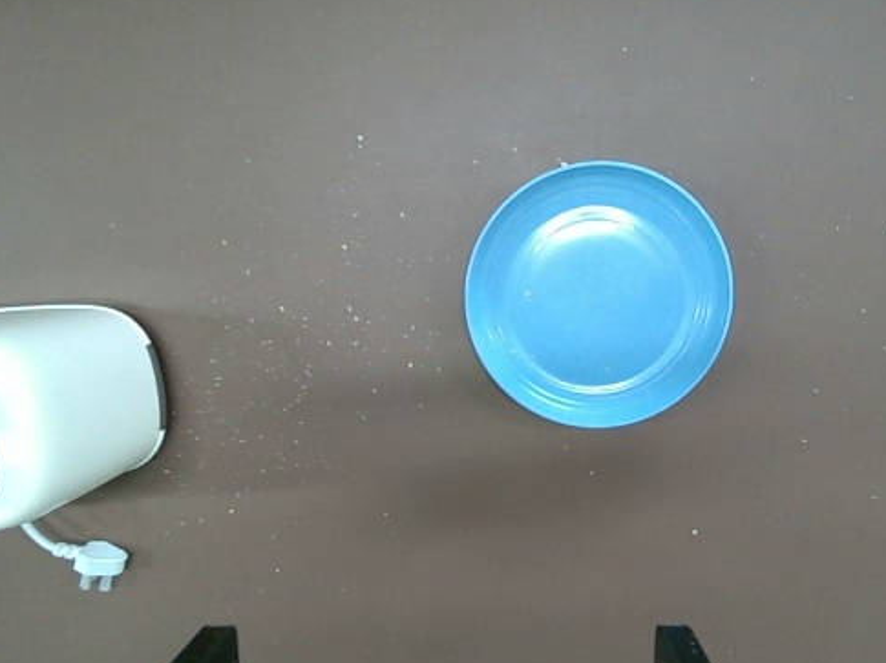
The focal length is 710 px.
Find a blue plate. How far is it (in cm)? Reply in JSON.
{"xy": [600, 293], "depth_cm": 54.3}
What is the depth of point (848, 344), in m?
0.552
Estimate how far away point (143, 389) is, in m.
0.535
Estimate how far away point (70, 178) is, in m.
0.547
